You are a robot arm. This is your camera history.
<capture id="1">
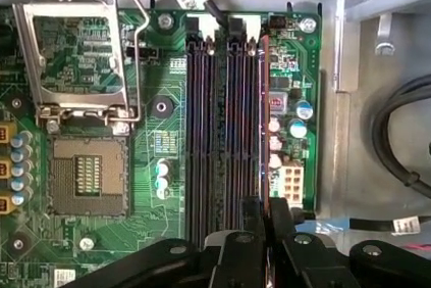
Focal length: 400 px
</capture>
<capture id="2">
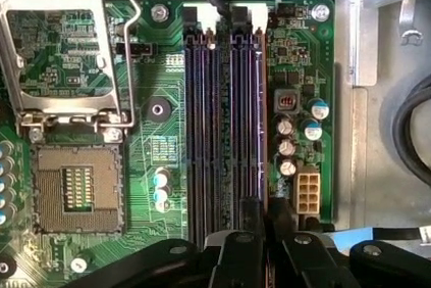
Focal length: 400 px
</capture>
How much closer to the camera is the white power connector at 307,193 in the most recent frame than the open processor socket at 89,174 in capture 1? 3.2 cm
